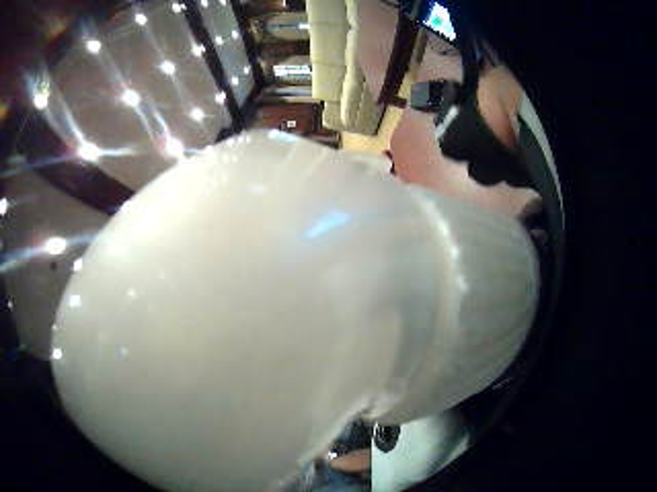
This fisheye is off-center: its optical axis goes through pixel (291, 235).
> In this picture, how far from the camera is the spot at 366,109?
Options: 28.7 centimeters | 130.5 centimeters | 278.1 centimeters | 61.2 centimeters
130.5 centimeters
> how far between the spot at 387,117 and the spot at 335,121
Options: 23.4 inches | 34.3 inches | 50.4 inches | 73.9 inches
23.4 inches
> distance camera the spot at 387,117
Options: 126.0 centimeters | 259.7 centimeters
126.0 centimeters
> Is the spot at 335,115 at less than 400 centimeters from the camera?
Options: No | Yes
Yes
